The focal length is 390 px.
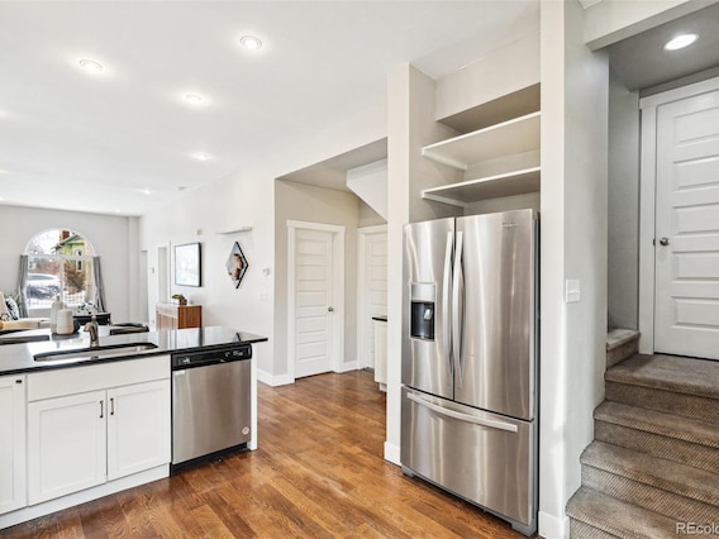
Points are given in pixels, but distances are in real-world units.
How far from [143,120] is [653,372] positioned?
480 cm

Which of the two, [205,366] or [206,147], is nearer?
[205,366]

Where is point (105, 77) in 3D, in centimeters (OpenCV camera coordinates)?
(-199, -150, 304)

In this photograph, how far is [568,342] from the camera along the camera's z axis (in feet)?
6.84

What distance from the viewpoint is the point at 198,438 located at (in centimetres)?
271

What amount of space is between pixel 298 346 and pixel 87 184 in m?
4.76

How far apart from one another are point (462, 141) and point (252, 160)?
3358mm

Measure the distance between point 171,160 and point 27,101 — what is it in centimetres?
188

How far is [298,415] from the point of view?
3826 mm

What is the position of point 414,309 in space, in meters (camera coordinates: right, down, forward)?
(0.37, 0.27, 2.67)

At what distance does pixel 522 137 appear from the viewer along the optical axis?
267 cm

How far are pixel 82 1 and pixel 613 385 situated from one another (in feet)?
12.8

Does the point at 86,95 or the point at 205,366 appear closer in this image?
the point at 205,366

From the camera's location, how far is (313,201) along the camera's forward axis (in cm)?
523

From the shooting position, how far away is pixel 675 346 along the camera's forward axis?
2.98 m

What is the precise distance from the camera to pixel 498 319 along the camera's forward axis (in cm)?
220

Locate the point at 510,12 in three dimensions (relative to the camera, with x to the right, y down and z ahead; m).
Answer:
(0.90, -1.54, 2.35)

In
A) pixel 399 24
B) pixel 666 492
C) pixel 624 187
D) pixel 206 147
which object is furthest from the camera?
pixel 206 147

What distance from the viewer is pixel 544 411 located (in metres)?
2.10

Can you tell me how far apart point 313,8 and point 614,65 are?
2.17m

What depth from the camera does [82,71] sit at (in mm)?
2928

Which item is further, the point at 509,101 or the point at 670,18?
the point at 509,101

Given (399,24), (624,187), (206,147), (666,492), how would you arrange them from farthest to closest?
(206,147) → (624,187) → (399,24) → (666,492)
